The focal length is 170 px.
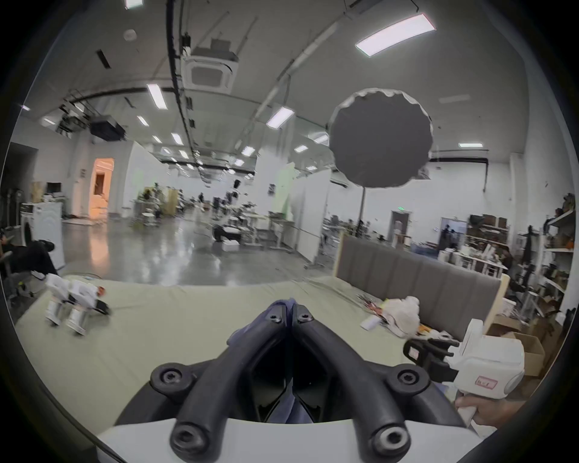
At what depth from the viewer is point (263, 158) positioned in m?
5.781

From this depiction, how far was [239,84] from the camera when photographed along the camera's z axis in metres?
3.980

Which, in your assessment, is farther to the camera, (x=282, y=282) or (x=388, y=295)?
(x=282, y=282)

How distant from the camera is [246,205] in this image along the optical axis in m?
3.985

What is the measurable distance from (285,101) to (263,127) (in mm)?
1570

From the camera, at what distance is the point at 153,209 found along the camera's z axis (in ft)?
15.403

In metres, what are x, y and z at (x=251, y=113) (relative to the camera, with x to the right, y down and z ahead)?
(-1.467, -4.590, 5.477)

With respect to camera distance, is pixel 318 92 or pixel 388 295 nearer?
pixel 388 295

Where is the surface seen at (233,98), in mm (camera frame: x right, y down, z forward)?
(-2015, -4803, 4706)

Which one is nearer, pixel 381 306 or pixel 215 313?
pixel 215 313

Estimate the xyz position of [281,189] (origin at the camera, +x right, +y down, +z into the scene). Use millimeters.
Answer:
(-226, -1089, 4324)

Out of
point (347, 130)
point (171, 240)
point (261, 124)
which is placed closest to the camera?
point (347, 130)

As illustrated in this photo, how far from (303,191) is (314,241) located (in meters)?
1.264

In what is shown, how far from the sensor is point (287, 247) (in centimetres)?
420.4

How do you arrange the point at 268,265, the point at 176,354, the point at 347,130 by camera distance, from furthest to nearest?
the point at 268,265 > the point at 347,130 > the point at 176,354

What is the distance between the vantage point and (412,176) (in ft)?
3.640

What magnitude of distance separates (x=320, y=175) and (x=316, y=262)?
5.290 ft

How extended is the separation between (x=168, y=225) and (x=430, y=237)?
991.4cm

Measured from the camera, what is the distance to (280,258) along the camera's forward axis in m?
3.377

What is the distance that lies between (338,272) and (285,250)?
8.874 ft

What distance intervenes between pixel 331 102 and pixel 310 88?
2.924ft

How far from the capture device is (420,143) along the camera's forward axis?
90.5 cm

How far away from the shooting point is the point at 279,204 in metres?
4.272
